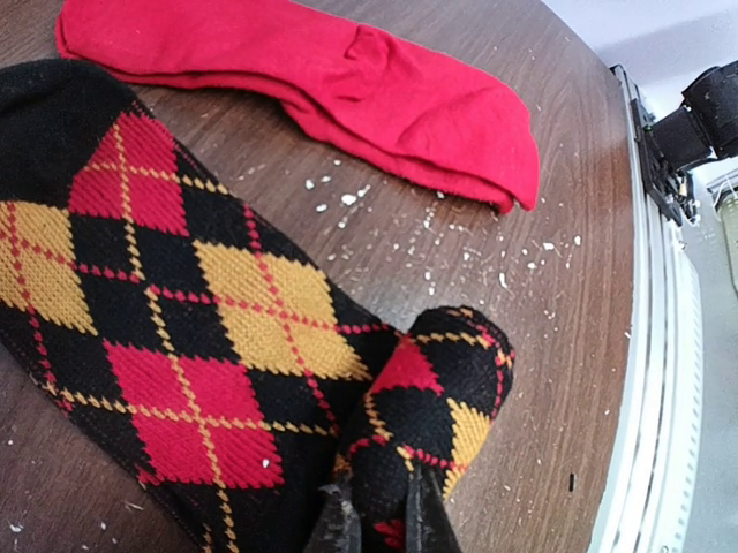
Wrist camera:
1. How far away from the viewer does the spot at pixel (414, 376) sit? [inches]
approx. 3.7 inches
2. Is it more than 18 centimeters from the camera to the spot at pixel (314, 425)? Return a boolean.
false
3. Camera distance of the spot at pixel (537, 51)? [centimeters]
approx. 28.4 centimeters
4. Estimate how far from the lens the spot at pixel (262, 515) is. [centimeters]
approx. 8.3 centimeters
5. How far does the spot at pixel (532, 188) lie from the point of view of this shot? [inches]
approx. 6.7 inches
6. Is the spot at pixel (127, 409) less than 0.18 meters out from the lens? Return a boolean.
true
